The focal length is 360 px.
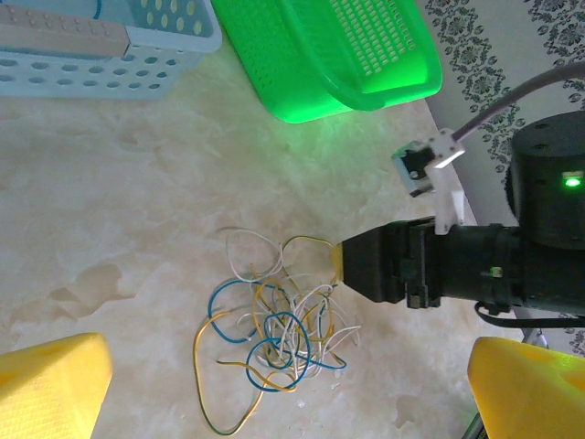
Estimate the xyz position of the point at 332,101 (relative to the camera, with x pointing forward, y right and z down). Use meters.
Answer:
(0.312, 0.040, -0.105)

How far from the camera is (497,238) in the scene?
0.245m

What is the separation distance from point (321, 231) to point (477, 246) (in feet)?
0.479

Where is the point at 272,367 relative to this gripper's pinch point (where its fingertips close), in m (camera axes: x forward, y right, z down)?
(0.182, -0.011, 0.077)

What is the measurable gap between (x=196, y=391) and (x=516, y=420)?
0.203 metres

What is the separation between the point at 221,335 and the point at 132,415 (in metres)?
0.073

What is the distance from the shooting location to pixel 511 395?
3.09 inches

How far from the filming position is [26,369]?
0.237 ft

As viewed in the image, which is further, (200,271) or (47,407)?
(200,271)

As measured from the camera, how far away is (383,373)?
0.350m

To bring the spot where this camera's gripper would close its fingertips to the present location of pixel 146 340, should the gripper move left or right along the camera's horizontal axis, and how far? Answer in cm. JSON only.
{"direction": "left", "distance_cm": 8.9}

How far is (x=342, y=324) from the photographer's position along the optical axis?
13.20 inches

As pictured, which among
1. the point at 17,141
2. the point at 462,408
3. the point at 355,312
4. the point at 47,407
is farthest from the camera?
the point at 462,408

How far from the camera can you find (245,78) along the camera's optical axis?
355 millimetres

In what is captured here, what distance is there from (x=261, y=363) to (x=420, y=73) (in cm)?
38.4

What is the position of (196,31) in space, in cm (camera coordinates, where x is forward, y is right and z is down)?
(23.9, -6.1, -12.8)

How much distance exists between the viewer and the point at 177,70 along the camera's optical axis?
24.8cm

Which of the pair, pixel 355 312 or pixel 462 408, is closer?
pixel 355 312

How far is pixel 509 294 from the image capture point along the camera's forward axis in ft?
0.775

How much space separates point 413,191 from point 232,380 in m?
0.196

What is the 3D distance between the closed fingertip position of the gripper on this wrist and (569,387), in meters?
0.059

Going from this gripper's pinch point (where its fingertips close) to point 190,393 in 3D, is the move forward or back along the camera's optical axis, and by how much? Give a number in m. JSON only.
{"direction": "forward", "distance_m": 0.138}

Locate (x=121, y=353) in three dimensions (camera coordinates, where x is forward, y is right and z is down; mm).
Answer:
(214, -99, 78)

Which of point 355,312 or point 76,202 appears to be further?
point 355,312

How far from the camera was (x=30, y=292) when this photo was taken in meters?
0.195

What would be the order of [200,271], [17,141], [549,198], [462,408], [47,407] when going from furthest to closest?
[462,408], [200,271], [17,141], [549,198], [47,407]

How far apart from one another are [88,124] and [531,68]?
0.658m
